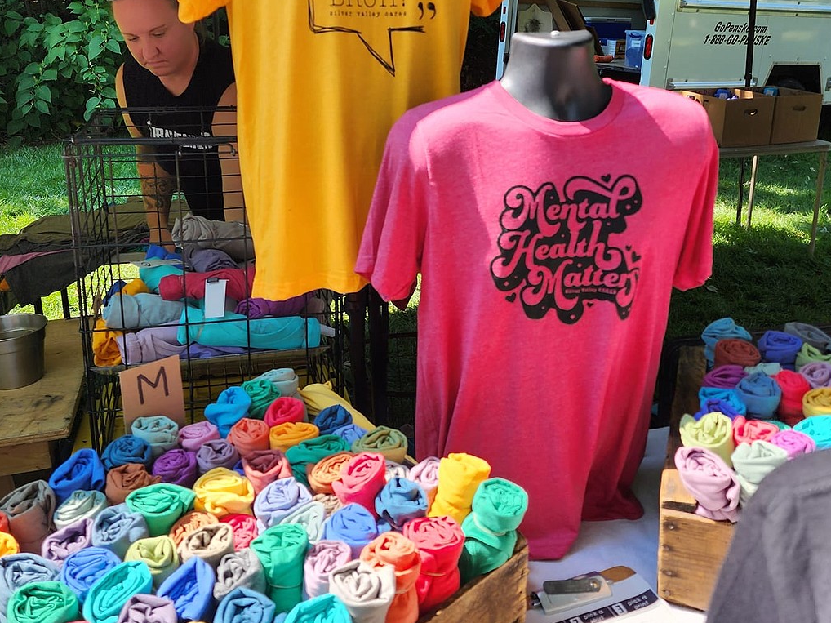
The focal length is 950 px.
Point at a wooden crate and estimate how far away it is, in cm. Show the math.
Pixel: (678, 505)
Opposite edges: (665, 599), (823, 327)
Size in the image = √((823 − 665)² + (599 − 327)²) = 315 px
Actual size ≈ 43.1 cm
Distance = focal length × actual size / size in the image = 950 × 43.1 / 315 = 130.0 cm
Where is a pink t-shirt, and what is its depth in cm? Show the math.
Pixel: (543, 285)
Opposite edges: (539, 556), (547, 121)
Size in the image = √((547 − 539)² + (556 − 121)²) = 435 px
Actual size ≈ 60.2 cm
Distance = focal length × actual size / size in the image = 950 × 60.2 / 435 = 131.5 cm
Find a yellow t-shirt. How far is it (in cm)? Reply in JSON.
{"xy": [334, 12], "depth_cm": 134.6}
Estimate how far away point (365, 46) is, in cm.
137.4
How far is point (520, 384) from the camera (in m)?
1.352
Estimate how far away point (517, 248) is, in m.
1.285
